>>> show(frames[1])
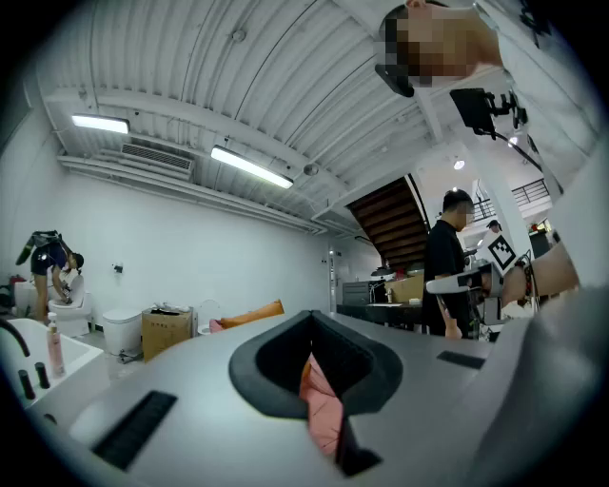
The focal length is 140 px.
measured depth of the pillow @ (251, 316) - 2.4ft.
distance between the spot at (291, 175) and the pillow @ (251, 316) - 7.2ft.
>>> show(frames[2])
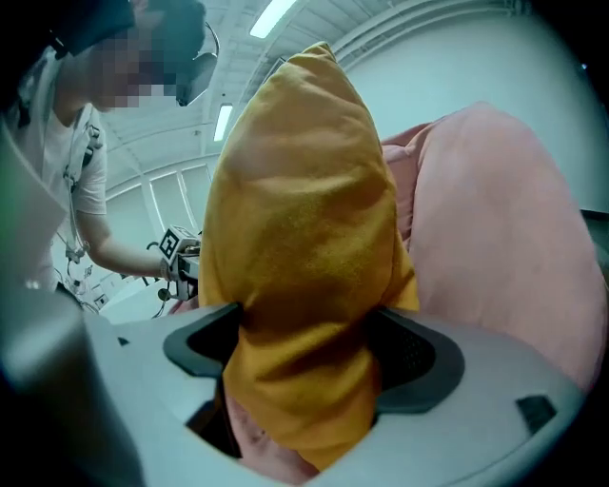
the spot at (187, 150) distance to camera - 8.7ft.
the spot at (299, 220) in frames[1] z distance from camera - 10.2ft.
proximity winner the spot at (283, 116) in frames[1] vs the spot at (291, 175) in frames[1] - The spot at (283, 116) in frames[1].
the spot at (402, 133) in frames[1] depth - 4.8ft.
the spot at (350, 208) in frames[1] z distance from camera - 9.6ft.
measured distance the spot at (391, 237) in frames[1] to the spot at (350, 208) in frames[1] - 3.8ft.
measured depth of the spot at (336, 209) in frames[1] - 9.8ft.
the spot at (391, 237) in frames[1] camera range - 9.8ft.
